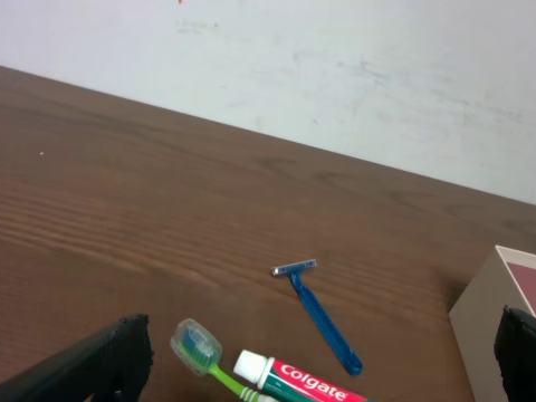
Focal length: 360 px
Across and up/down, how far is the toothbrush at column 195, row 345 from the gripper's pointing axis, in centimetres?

Left 8.1 centimeters, then down 12.4 centimeters.

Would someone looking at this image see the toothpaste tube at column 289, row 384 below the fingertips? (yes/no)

Yes.

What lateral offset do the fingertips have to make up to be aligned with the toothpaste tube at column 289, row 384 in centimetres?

Left 1.7 centimeters.

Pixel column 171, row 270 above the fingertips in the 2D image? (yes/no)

Yes.

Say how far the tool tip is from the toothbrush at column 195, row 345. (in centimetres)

Approx. 18.2 centimeters.

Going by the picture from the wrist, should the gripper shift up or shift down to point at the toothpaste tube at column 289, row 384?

Down.

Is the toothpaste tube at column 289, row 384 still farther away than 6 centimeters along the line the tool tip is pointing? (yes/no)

Yes.

